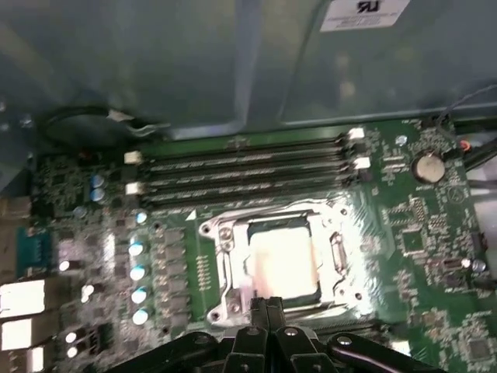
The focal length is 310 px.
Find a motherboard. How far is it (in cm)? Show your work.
Pixel: (347, 221)
Endpoints: (17, 245), (484, 245)
Size in the image = 484 − 17 = 467 px
Actual size ≈ 30.9 cm
Distance = focal length × actual size ÷ size in the image = 310 × 30.9 ÷ 467 = 20.5 cm
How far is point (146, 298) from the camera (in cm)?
19.3
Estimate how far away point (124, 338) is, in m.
0.193
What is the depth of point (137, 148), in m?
0.215
